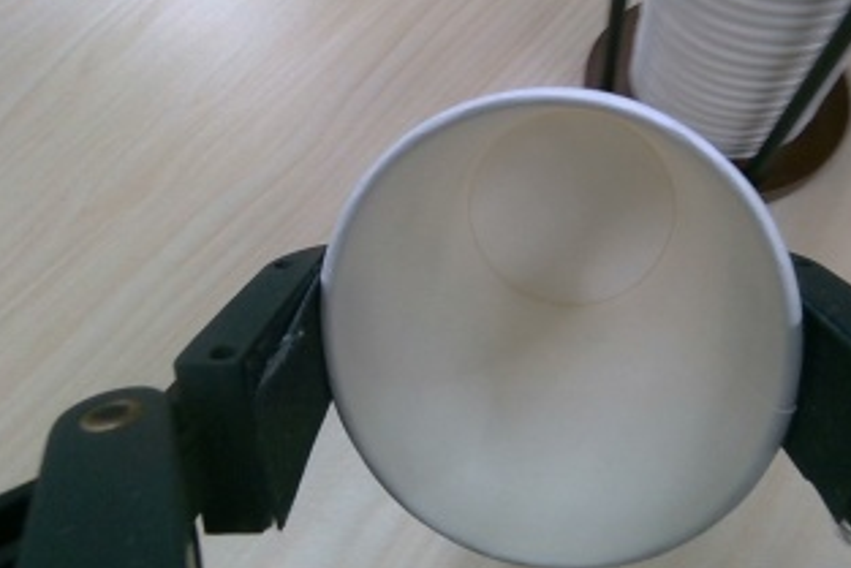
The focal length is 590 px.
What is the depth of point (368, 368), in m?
0.092
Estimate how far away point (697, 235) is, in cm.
10.1
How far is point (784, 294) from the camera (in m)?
0.076
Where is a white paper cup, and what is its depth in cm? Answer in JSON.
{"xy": [561, 294], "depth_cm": 13.4}
